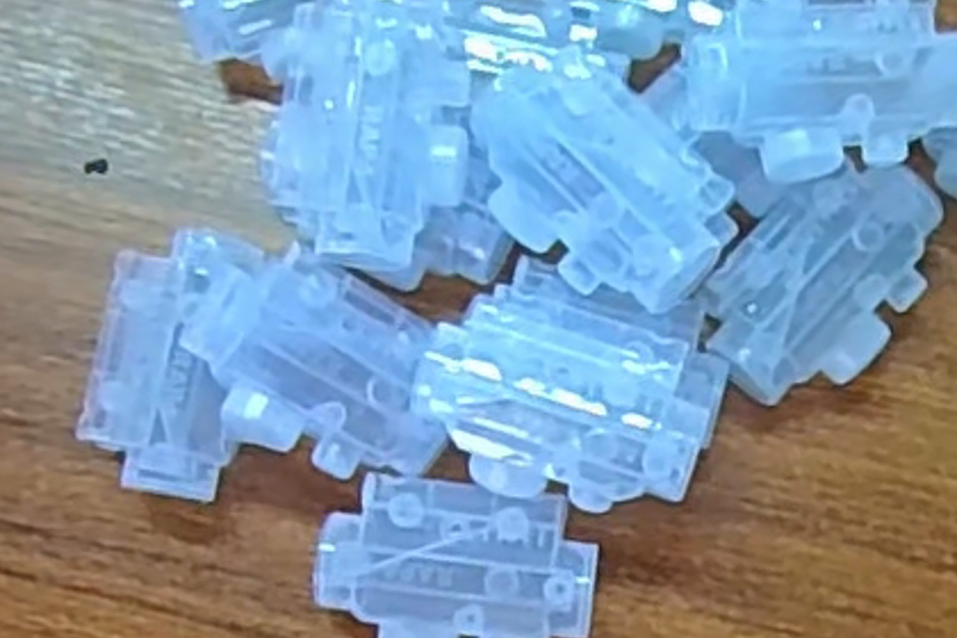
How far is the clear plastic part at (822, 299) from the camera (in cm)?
34.1
